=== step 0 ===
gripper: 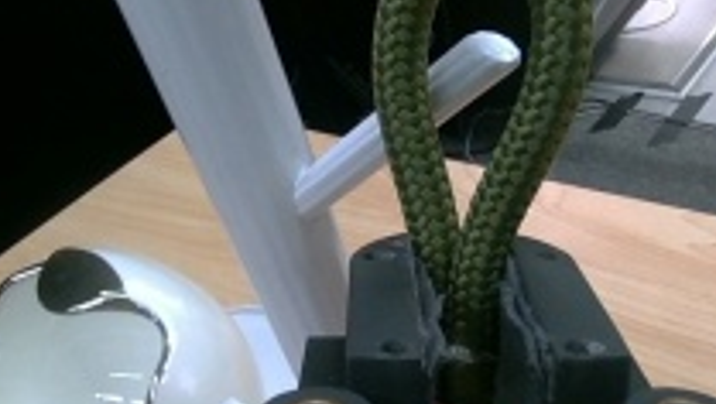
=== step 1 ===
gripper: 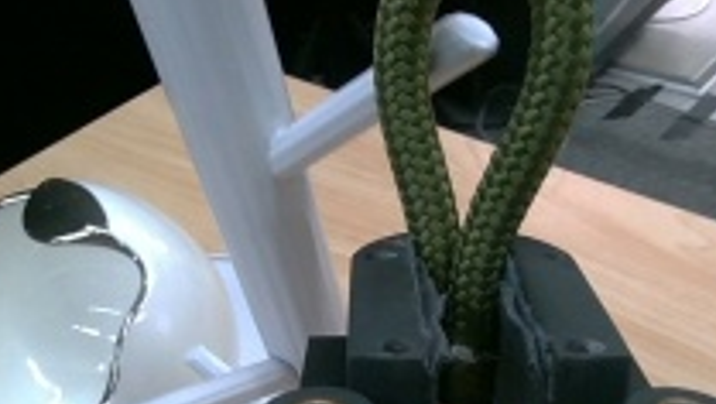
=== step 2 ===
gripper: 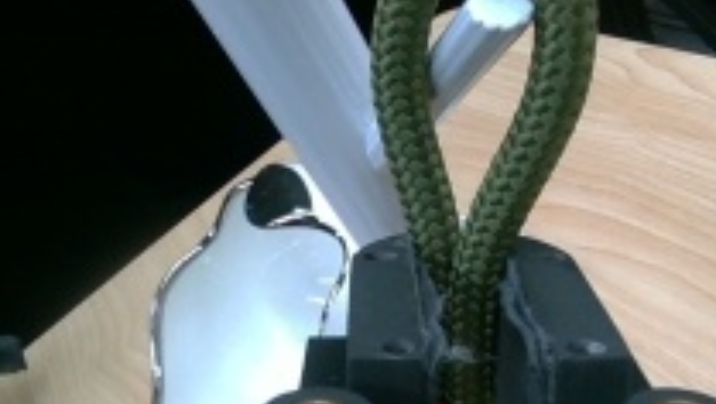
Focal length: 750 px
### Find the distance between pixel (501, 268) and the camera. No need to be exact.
The camera is 0.09 m from pixel (501, 268).

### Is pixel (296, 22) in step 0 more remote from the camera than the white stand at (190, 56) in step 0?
yes

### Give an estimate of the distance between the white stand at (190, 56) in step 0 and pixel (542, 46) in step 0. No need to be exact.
Looks like 0.06 m.

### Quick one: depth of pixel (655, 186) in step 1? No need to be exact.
I'd estimate 1.44 m.

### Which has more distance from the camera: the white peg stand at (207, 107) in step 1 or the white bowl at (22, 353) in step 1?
That would be the white bowl.

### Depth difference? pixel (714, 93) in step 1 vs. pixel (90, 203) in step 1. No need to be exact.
That's about 1.37 m.

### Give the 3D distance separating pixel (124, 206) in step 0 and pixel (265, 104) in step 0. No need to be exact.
Around 0.43 m.

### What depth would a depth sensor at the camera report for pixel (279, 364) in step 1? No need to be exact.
Approximately 0.16 m.

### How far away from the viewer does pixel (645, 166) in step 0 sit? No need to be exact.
Roughly 1.51 m.

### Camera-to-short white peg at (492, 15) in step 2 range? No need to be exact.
It's about 0.08 m away.

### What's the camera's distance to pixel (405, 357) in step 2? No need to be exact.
Close to 0.07 m.

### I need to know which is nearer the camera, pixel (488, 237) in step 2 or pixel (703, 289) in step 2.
Pixel (488, 237) in step 2, it seems.

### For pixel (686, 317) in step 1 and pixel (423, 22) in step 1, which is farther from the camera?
Pixel (686, 317) in step 1.

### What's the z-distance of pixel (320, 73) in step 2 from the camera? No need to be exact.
0.12 m.

